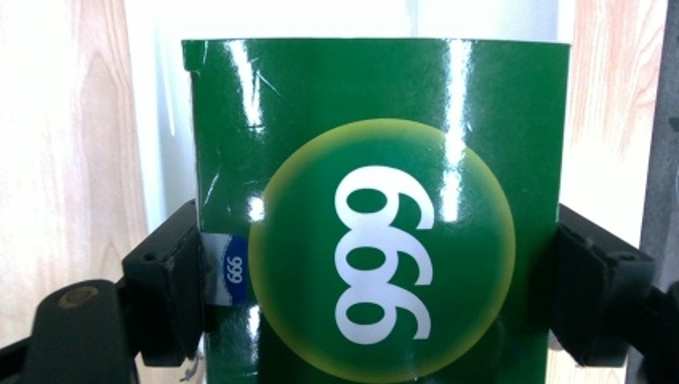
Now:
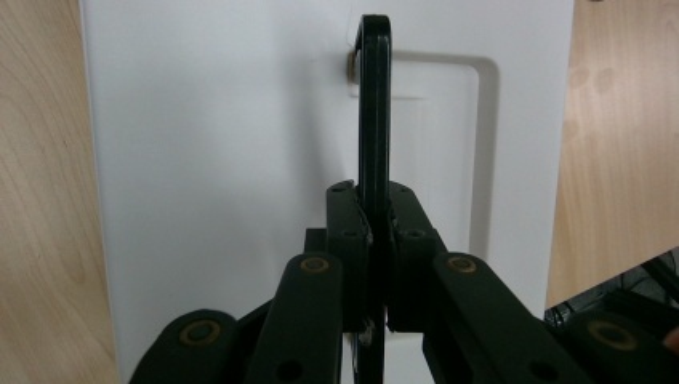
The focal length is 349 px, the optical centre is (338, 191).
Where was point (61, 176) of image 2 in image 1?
out of view
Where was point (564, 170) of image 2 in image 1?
out of view
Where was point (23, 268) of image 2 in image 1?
out of view
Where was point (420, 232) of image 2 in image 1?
on the gripper
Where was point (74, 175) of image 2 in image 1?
out of view
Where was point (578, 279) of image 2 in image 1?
out of view
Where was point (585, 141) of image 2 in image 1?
out of view
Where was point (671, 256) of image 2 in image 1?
out of view
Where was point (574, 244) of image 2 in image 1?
out of view
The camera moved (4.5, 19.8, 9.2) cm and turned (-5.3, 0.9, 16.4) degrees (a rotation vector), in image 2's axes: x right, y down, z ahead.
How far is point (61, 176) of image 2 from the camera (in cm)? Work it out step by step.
Match in image 1: out of view, so can't triangulate
Depth by eye ≈ 18.3 cm
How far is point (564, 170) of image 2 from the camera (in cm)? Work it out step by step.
Match in image 1: out of view, so can't triangulate
Depth by eye ≈ 27.1 cm
